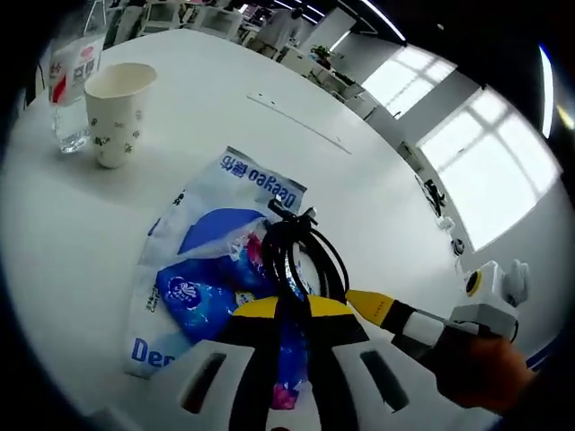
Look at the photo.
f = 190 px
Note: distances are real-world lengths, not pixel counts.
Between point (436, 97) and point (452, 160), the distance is one hundred nineteen centimetres.
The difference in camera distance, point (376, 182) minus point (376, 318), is thirty-five centimetres.
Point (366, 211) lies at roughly thirty-four centimetres from the camera.
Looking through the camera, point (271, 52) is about one hundred ninety centimetres away.
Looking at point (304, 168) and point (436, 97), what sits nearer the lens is point (304, 168).
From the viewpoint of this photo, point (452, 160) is one hundred eighty centimetres away.
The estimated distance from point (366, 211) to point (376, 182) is seventeen centimetres.
